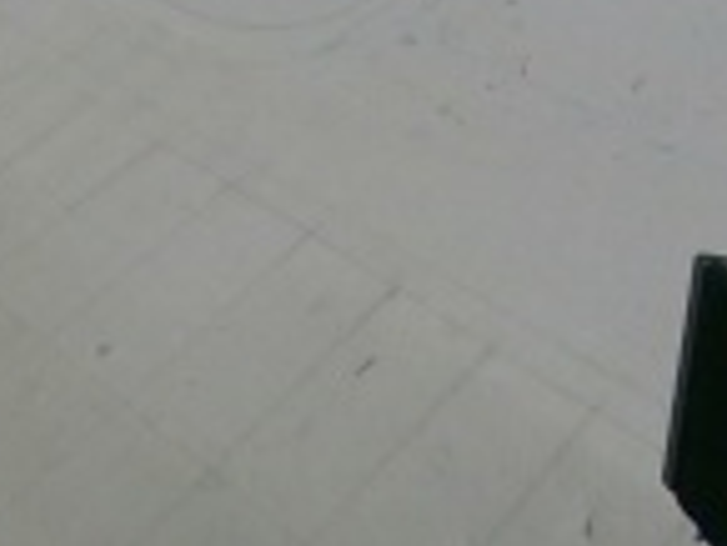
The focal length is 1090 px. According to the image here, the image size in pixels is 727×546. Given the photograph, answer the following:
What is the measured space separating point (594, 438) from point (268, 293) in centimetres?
5.9

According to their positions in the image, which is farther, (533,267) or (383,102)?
(383,102)

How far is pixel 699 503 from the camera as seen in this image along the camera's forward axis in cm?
10.3

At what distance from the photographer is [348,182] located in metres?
0.212

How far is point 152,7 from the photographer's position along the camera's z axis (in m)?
0.244

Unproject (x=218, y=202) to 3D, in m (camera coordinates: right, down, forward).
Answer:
(-0.028, -0.013, 0.207)

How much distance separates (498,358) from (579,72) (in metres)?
0.075

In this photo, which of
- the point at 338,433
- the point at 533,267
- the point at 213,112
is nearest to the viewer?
the point at 338,433

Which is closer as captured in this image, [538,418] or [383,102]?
[538,418]

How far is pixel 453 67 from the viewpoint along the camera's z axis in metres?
0.233

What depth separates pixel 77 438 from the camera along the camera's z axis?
0.174 m

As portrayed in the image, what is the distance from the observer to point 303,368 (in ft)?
0.604

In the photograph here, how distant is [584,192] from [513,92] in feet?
0.097

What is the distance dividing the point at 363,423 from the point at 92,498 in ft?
0.148

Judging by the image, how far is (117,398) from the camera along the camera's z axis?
17.9 cm

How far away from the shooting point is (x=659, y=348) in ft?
0.625

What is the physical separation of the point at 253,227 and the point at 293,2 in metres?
0.067

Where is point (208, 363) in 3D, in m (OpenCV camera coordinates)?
(-0.027, 0.015, 0.184)

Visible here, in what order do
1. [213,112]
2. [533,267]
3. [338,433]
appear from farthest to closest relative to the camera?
[213,112]
[533,267]
[338,433]

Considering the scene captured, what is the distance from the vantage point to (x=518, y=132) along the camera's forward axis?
22.1 centimetres

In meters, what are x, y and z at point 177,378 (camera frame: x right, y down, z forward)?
(-0.032, 0.018, 0.182)
